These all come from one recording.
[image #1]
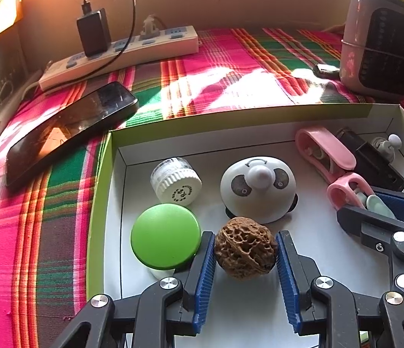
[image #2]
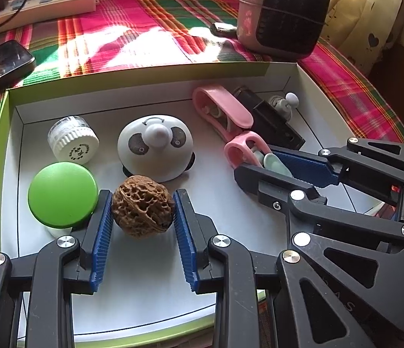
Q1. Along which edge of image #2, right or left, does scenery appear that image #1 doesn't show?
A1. right

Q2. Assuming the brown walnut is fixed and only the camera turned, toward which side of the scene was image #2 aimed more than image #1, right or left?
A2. right

